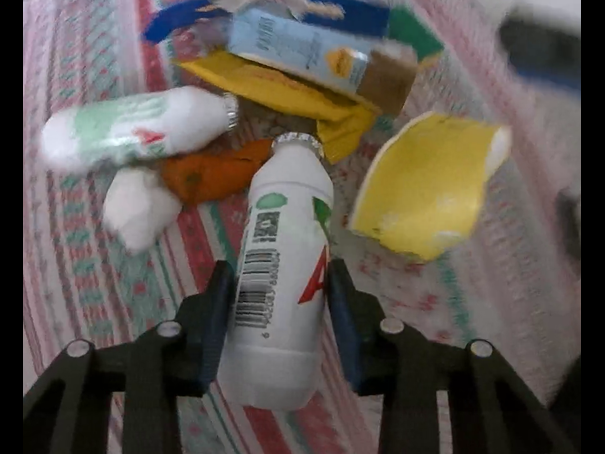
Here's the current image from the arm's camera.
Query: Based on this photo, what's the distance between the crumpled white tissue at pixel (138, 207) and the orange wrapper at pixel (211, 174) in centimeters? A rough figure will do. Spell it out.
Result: Four centimetres
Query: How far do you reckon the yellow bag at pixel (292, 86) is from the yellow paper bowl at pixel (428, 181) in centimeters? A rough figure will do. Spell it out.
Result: Nine centimetres
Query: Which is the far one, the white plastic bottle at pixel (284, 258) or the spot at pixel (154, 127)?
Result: The spot at pixel (154, 127)
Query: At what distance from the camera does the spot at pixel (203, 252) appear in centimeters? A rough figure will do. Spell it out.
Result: Sixteen centimetres
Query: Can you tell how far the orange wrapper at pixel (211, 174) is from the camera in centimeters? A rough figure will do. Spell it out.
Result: Sixteen centimetres
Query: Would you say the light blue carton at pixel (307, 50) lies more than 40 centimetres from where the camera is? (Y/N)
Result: N
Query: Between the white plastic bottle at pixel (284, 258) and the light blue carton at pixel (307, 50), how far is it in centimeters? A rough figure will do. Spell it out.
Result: Twelve centimetres
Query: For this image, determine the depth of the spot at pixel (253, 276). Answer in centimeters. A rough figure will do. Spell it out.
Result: Eleven centimetres
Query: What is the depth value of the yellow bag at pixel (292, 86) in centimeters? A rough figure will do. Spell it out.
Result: Sixteen centimetres
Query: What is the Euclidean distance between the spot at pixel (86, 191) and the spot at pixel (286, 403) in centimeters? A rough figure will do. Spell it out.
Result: Sixteen centimetres
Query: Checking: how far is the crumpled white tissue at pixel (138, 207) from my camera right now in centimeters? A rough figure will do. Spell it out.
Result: Fourteen centimetres
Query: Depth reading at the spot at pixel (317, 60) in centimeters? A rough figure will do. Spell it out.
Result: Sixteen centimetres
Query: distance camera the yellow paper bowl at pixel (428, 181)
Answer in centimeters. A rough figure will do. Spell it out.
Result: Fifteen centimetres
